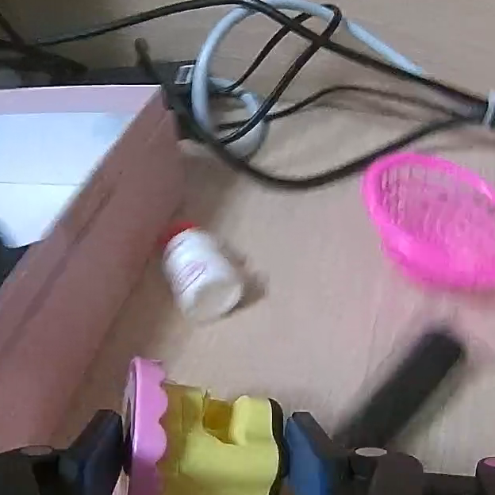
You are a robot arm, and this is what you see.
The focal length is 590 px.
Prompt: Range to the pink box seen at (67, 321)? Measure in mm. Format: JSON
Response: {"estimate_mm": 211}

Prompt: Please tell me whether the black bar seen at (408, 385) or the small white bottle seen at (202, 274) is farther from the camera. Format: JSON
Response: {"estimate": "small white bottle"}

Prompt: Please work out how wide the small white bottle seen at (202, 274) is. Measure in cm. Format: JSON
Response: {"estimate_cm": 2.7}

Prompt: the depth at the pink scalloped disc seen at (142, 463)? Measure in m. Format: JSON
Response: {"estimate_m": 0.112}

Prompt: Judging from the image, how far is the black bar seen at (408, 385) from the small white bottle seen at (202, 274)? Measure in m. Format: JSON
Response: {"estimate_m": 0.093}

